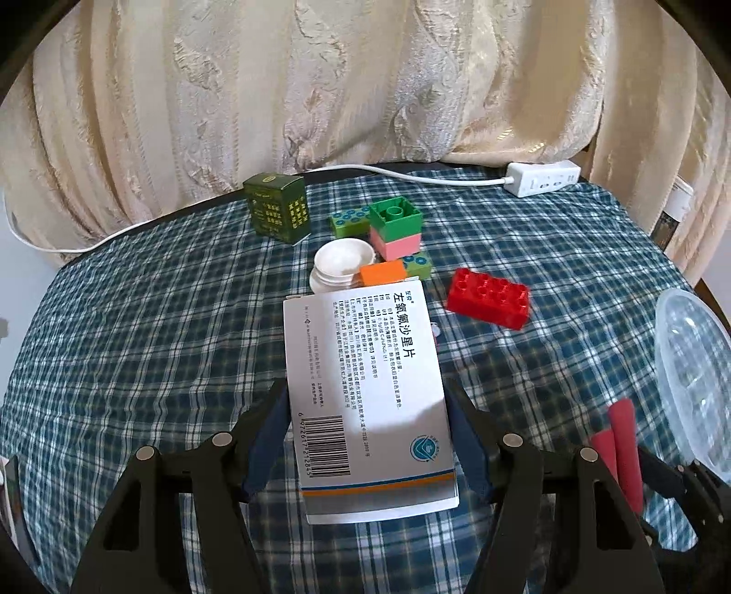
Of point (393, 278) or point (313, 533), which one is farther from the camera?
point (393, 278)

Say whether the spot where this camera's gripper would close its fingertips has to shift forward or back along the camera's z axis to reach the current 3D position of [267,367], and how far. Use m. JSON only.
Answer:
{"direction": "forward", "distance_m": 0.058}

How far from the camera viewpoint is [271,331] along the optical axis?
0.209 m

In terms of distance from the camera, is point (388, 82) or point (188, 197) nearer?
point (388, 82)

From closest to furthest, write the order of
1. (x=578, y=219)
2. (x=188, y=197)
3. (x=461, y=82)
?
(x=461, y=82) < (x=578, y=219) < (x=188, y=197)

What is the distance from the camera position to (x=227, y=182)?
385mm

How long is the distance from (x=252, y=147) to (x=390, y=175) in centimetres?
20.9

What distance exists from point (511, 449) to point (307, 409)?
0.246 ft

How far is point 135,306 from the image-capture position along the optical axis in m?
0.242

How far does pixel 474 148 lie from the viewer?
35.5 cm

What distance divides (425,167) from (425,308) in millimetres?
345

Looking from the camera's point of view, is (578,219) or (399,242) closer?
(399,242)

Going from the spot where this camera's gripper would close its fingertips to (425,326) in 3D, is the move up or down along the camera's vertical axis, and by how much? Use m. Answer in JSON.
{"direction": "up", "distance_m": 0.027}

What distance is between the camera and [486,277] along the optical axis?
0.202 m

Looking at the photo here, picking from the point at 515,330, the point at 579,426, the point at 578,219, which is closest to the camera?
the point at 579,426

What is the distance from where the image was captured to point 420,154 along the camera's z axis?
0.356 m

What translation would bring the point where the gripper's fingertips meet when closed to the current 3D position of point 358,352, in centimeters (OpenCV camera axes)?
(-0.3, -1.7, -1.9)

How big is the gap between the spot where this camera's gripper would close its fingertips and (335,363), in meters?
0.027

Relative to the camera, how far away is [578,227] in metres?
0.285

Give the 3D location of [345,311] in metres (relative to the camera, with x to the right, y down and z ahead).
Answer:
(-0.009, 0.001, 0.117)

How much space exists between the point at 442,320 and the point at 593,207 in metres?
0.381

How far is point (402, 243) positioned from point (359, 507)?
0.184m

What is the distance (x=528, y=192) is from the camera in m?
0.328

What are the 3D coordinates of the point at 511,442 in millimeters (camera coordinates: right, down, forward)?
(46, 42, 72)

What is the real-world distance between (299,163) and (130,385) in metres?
0.370

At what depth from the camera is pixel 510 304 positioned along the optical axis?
0.618 ft

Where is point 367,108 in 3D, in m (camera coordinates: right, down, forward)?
(0.002, -0.258, 0.294)
